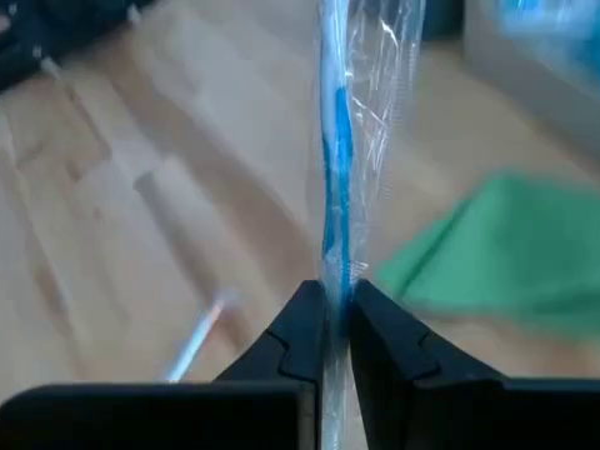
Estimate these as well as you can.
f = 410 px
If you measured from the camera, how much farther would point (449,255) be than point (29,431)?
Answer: about 21.5 cm
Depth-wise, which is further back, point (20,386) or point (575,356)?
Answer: point (20,386)
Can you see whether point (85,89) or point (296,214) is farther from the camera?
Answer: point (85,89)
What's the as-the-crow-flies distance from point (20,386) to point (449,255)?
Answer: about 30.4 cm
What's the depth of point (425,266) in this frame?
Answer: about 24.9 cm
